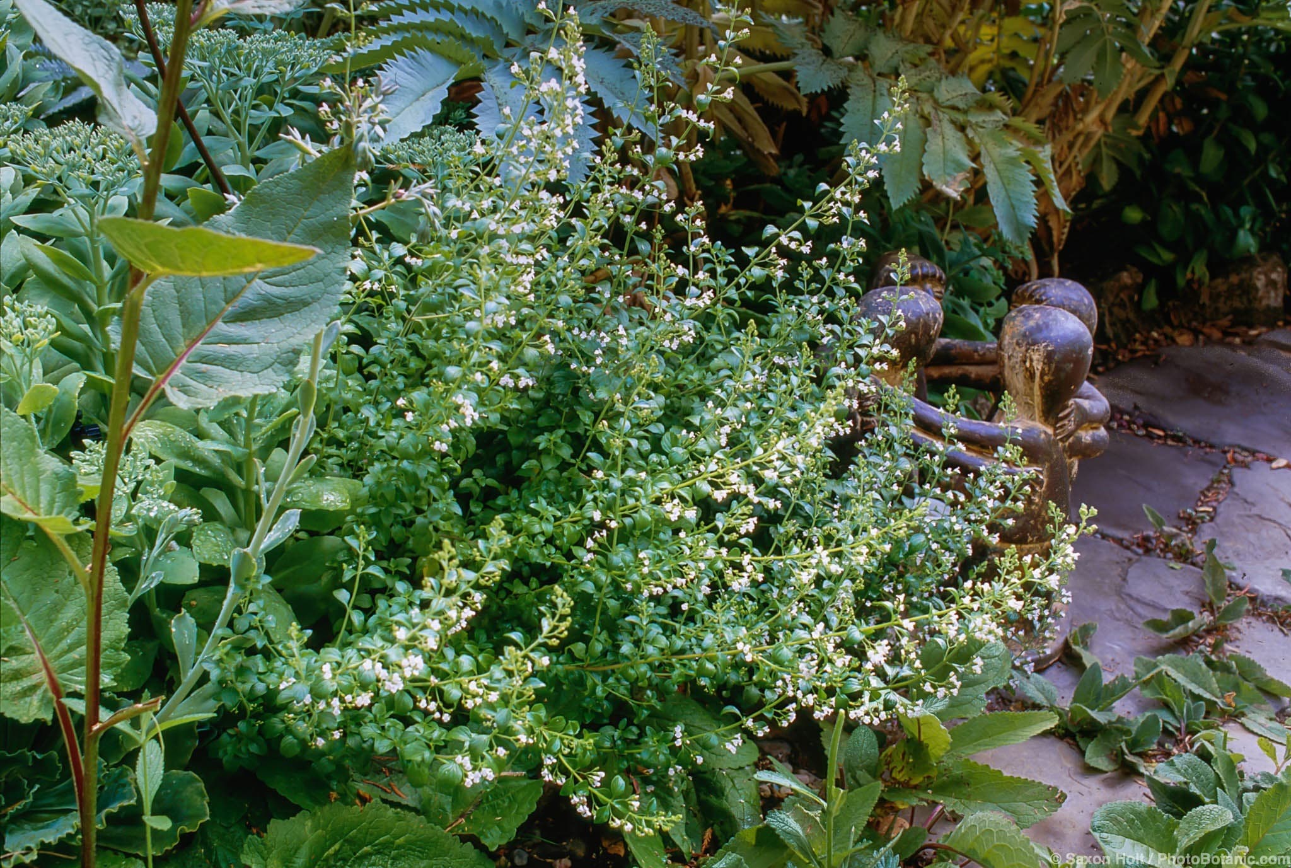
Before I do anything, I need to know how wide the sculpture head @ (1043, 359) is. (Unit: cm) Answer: The estimated width of the sculpture head @ (1043, 359) is 6.6 cm.
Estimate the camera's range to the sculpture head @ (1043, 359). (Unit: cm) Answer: Along the camera's viewing axis, the sculpture head @ (1043, 359) is 99.8 cm out.
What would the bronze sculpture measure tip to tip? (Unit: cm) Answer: Based on the photo, the length of the bronze sculpture is estimated at 31.2 cm.
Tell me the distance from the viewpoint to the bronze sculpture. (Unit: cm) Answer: From where the picture was taken, the bronze sculpture is about 101.8 cm away.
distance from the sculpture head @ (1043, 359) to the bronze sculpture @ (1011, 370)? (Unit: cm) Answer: As the crow flies, the sculpture head @ (1043, 359) to the bronze sculpture @ (1011, 370) is 2.8 cm.
